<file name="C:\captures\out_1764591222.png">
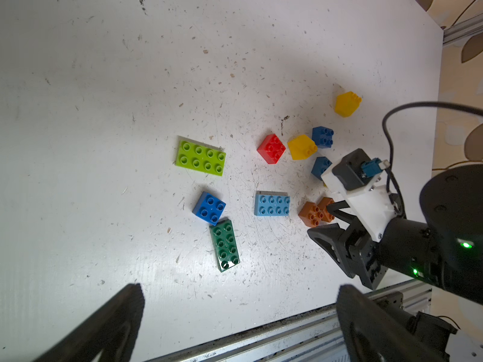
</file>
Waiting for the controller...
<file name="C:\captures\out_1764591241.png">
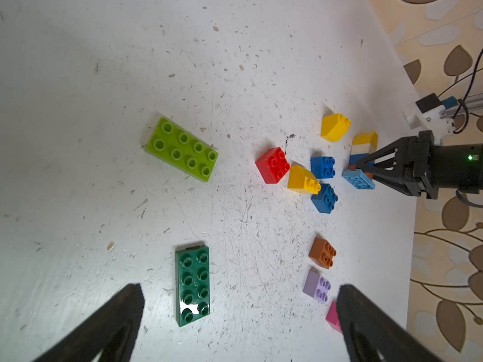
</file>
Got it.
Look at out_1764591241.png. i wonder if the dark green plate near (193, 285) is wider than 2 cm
yes
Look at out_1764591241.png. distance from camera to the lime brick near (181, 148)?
Roughly 18.6 cm.
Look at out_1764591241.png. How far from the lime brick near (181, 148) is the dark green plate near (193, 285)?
~12.2 cm
